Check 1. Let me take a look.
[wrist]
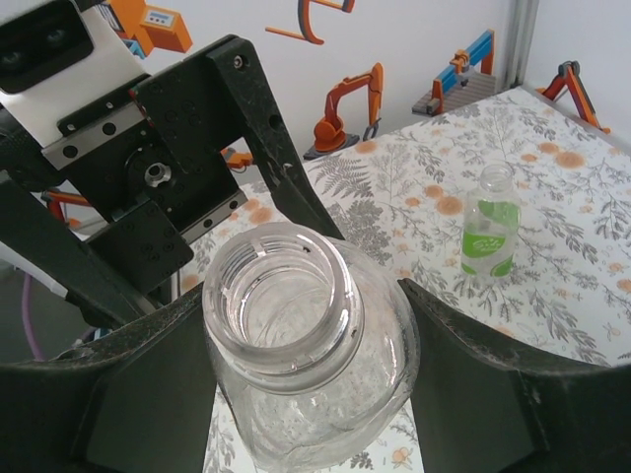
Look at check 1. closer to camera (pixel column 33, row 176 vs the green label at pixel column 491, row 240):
Pixel column 33, row 176.
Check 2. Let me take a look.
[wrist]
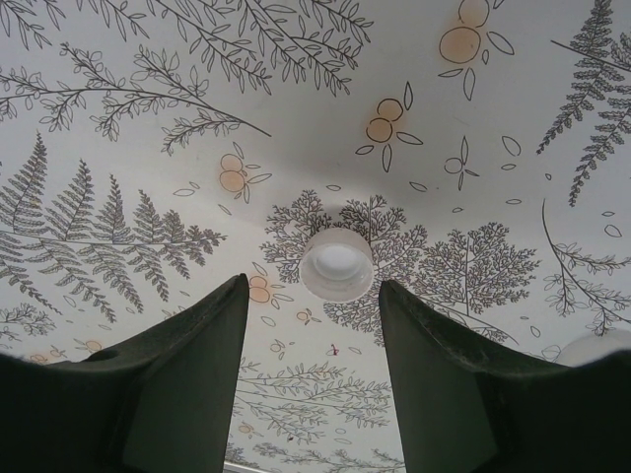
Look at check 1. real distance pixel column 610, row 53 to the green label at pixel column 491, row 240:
42.7 cm.
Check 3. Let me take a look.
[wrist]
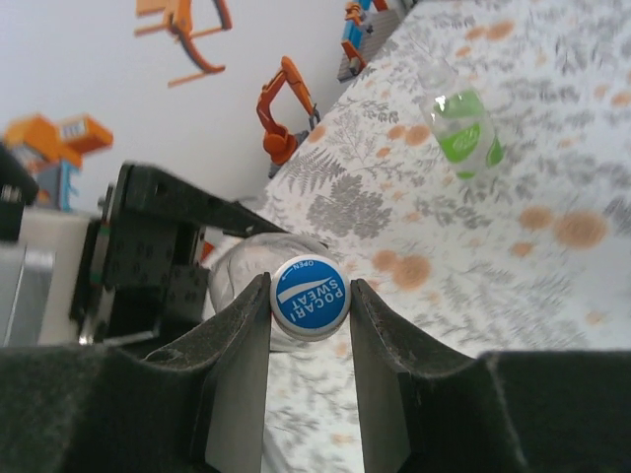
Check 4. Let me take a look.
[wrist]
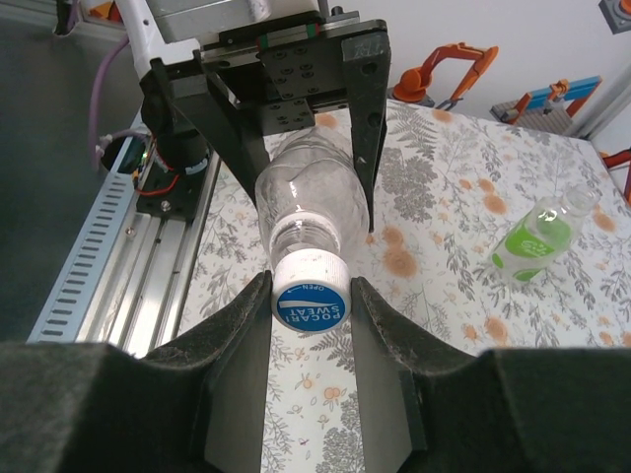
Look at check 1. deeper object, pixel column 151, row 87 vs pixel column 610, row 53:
Pixel column 610, row 53.
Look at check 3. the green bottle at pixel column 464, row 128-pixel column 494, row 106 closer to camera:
The green bottle at pixel column 464, row 128.
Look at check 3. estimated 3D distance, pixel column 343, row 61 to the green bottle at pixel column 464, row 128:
47.8 cm.
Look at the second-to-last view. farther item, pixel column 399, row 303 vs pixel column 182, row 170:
Pixel column 182, row 170.
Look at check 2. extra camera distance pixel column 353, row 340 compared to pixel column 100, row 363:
13.5 cm.
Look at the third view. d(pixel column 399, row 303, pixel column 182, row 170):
46.5 cm.
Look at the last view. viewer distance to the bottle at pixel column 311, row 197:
17.8 cm.
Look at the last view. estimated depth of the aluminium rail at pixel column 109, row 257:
43.2 cm.
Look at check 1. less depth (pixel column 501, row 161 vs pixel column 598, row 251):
Pixel column 598, row 251.
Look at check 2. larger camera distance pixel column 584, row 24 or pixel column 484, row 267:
Pixel column 484, row 267.
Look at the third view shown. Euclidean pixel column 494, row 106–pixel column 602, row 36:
13.9 cm.
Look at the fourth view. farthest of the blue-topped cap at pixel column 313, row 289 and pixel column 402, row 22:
Pixel column 402, row 22.
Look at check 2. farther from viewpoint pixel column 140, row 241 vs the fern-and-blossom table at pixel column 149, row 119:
Pixel column 140, row 241.
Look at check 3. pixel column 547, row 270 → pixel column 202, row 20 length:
60.6 cm.
